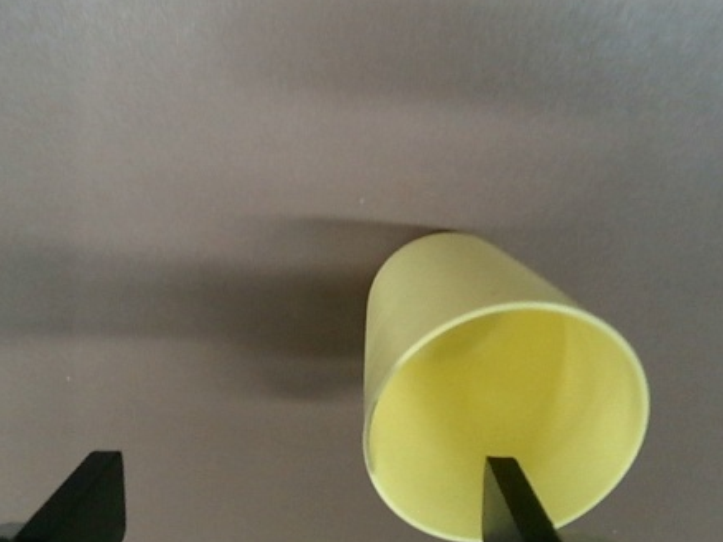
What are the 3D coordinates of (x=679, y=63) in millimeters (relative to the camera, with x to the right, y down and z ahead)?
(107, -70, 216)

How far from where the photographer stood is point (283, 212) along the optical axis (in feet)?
0.726

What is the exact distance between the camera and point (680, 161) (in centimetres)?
22.9

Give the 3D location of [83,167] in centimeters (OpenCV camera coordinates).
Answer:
(-9.3, -3.4, 20.9)

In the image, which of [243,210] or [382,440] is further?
[243,210]

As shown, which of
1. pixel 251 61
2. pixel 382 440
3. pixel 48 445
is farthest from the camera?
pixel 48 445

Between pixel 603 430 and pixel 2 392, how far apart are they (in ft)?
0.692

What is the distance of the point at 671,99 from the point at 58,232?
0.707 ft

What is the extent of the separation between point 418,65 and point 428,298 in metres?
0.083

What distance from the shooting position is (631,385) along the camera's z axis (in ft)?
0.571

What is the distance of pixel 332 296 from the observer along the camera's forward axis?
23.5 centimetres

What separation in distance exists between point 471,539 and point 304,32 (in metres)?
0.157

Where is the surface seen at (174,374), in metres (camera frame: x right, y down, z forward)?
(-0.071, 0.039, 0.241)

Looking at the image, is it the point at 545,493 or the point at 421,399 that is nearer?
the point at 545,493

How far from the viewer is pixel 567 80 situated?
0.702 ft

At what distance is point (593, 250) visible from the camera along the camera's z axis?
23.9cm

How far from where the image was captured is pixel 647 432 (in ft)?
0.896

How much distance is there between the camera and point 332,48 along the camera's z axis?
0.203m

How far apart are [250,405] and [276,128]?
0.108 metres

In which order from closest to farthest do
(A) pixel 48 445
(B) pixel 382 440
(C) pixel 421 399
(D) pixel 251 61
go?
(B) pixel 382 440
(D) pixel 251 61
(C) pixel 421 399
(A) pixel 48 445

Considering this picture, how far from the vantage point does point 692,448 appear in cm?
27.9

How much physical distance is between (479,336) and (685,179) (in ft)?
0.306

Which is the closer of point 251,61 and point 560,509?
point 560,509
